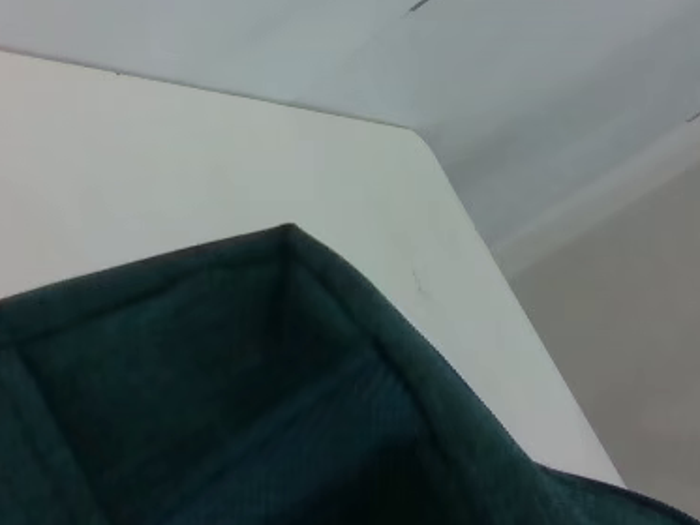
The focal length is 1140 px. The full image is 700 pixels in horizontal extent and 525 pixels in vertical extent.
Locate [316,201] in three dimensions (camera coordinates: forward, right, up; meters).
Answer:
(0.693, -0.021, 0.037)

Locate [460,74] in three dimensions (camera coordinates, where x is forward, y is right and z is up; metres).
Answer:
(0.814, 0.079, 0.136)

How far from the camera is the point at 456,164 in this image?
101.2 centimetres

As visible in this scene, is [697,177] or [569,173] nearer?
[569,173]

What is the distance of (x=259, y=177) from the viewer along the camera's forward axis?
25.74 inches

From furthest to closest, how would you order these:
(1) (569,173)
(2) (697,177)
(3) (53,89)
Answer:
(2) (697,177) > (1) (569,173) > (3) (53,89)

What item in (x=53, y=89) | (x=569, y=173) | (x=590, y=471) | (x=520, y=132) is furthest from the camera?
(x=569, y=173)

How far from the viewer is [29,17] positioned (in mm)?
505

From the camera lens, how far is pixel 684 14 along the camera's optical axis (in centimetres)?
90.8

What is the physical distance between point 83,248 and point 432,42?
32.3 cm

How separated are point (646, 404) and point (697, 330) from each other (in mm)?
119

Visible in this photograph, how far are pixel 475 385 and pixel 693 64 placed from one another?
0.476 meters

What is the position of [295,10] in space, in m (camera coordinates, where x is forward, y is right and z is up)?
(0.608, -0.029, 0.136)

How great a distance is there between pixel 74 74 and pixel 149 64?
4.9 centimetres

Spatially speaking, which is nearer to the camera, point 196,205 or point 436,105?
point 196,205

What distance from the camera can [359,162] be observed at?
0.774 meters

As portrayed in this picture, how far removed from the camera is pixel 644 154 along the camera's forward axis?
130.3 cm

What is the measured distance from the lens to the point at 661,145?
1.302 metres

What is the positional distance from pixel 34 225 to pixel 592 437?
0.501m

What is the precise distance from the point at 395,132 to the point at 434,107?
35 millimetres

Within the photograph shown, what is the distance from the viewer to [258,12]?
0.592 meters

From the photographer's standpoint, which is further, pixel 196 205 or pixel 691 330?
pixel 691 330

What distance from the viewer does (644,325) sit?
1.524 m
